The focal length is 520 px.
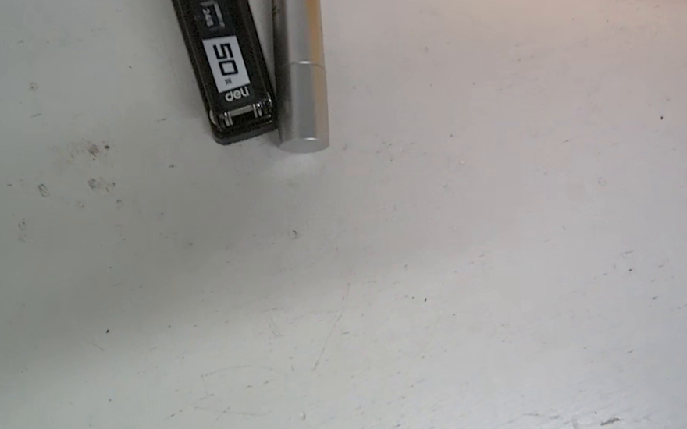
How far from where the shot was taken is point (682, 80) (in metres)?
0.27

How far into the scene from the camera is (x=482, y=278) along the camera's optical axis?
24.9 centimetres

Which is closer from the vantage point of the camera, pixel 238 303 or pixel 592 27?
pixel 238 303

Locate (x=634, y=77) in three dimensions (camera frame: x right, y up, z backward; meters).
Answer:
(0.147, 0.064, -0.270)

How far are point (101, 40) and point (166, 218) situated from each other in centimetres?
8.3

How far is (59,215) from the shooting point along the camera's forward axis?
233 mm

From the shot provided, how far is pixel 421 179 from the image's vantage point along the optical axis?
252 mm

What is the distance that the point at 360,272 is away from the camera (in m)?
0.24

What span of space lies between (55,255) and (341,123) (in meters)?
0.14

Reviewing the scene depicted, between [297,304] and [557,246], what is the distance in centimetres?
12.7

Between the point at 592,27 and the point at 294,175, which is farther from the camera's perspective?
the point at 592,27

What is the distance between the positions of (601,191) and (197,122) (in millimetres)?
197

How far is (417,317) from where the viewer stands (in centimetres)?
24.3

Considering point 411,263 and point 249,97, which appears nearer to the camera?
point 249,97

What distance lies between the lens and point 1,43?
24.0 cm

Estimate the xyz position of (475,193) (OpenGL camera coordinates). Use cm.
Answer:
(6.3, 0.9, -25.4)

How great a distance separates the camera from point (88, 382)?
22.5cm

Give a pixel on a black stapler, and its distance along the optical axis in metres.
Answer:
[202, 12], 0.209 metres
